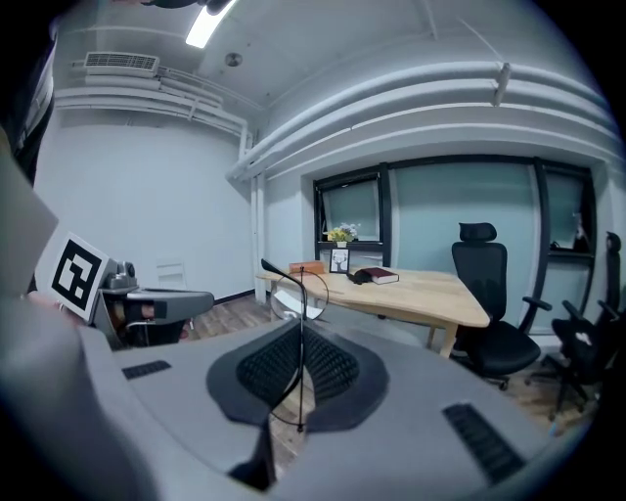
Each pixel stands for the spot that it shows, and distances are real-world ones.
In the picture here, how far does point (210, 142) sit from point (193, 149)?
0.316 meters

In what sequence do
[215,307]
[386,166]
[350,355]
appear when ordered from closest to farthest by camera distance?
[350,355] → [386,166] → [215,307]

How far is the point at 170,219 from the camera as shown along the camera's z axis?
1506mm

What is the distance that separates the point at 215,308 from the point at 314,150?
251.8 cm

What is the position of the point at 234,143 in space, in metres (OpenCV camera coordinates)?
(-1.220, -1.814, 2.050)

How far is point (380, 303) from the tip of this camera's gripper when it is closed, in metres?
0.625

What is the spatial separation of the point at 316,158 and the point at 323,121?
529 millimetres

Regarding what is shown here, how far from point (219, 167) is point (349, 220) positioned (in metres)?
2.116

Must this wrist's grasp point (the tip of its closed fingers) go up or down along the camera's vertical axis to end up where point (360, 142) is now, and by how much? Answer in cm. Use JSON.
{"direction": "up", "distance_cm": 112.4}

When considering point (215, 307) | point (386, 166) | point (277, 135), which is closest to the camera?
point (277, 135)

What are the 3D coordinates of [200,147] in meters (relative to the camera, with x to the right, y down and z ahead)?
(-1.575, -1.526, 1.649)

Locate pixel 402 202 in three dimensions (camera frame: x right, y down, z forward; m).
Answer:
(1.016, -0.501, 1.351)

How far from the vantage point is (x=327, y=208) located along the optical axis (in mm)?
2031

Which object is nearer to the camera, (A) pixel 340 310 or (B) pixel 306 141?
(B) pixel 306 141

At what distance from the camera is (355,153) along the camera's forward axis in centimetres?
127.4

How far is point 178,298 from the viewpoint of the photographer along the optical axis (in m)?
0.129

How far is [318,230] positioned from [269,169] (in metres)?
1.147

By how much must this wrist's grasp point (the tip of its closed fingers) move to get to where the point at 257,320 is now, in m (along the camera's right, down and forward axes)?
(-0.597, 0.838, 1.594)

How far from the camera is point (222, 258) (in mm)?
2098

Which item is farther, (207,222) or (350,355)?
(207,222)

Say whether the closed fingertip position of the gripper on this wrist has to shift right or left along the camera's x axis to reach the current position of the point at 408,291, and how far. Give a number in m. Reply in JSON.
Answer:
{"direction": "right", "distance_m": 0.549}

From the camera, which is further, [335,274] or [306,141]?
[306,141]

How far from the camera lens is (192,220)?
1730mm

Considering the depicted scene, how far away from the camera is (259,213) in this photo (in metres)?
2.046

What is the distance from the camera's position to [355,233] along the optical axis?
3.714 feet

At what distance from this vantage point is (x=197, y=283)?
1804 millimetres

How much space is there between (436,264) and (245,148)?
289.3 centimetres
